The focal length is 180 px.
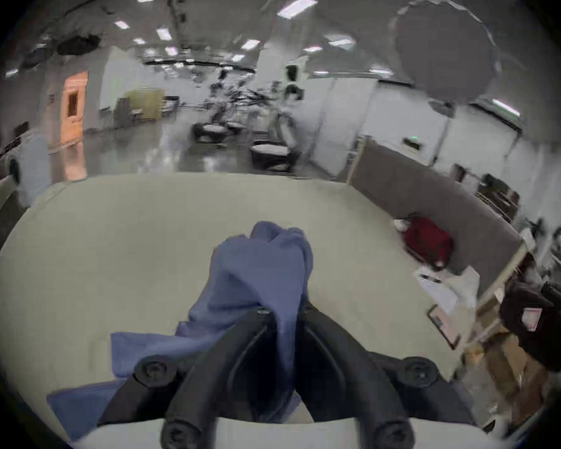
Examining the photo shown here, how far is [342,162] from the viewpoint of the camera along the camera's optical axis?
260.6 cm

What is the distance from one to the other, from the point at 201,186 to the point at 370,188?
977 mm

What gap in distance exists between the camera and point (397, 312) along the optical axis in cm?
37.2

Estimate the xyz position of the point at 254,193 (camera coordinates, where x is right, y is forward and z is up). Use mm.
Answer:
(-111, 747, 131)

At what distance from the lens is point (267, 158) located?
2.310 m

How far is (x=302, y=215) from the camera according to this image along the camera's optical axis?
68.2 centimetres

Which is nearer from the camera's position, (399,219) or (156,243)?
(156,243)

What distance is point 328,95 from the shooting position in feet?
8.784

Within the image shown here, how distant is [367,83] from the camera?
6.265 ft

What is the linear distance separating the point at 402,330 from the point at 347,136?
2.783 m

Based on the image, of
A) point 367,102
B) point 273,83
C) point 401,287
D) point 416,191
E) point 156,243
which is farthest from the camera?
point 273,83

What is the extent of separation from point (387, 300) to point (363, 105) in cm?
274.8

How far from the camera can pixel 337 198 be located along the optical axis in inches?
35.86

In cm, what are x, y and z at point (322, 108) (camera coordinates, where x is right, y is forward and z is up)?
(78.0, 286.9, 220.9)

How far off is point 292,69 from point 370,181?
1.992 m

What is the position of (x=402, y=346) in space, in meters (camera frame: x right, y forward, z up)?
(0.286, 0.290, -0.292)

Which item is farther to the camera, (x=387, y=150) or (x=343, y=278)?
(x=387, y=150)

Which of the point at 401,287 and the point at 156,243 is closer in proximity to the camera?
the point at 156,243

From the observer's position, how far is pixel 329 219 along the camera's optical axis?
2.301 feet

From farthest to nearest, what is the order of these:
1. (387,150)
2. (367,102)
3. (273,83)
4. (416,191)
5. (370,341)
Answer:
(273,83), (367,102), (387,150), (416,191), (370,341)

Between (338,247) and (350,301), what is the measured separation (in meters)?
0.206

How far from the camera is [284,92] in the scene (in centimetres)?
191.3

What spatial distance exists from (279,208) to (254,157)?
1914 mm
